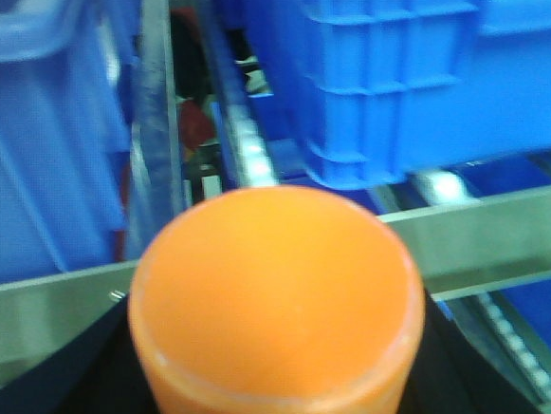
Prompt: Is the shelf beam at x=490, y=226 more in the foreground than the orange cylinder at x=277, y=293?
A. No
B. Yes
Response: A

